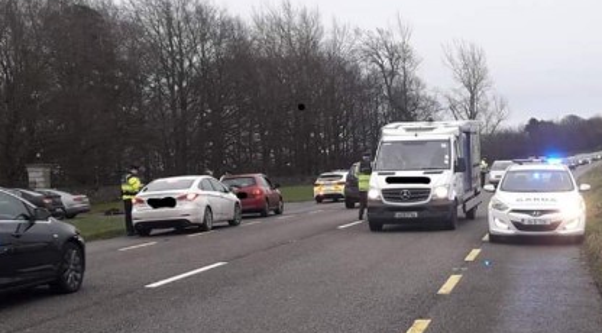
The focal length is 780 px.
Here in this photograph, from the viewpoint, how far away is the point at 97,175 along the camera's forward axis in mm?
48177

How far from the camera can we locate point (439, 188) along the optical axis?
17.8 meters

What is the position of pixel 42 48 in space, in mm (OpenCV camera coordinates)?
(-14201, -6484, 44929)

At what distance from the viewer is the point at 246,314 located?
819cm

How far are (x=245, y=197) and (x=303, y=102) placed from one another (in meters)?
44.3

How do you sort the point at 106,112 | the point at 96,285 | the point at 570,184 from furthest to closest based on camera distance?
1. the point at 106,112
2. the point at 570,184
3. the point at 96,285

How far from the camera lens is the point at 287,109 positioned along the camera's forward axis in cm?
7006

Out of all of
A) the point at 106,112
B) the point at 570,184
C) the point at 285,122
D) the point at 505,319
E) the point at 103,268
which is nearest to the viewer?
the point at 505,319

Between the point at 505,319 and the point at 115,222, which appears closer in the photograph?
the point at 505,319

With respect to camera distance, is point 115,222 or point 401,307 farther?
point 115,222

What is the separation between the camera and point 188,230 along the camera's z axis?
2129cm

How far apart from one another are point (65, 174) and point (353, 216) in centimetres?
2500

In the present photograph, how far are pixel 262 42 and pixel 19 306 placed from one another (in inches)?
2430

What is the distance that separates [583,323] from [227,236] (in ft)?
40.0

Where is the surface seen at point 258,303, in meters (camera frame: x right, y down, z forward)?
(-0.48, 1.56, 8.88)

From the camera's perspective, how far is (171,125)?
57.2 metres

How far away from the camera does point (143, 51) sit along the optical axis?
55.1 meters

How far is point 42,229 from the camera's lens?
9.90m

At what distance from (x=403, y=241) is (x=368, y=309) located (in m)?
7.93

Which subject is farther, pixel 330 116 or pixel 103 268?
pixel 330 116

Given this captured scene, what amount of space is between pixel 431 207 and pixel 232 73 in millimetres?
44826

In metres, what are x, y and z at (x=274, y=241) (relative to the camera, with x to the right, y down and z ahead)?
(-0.57, 1.61, 16.88)

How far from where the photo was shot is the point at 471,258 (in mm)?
12729
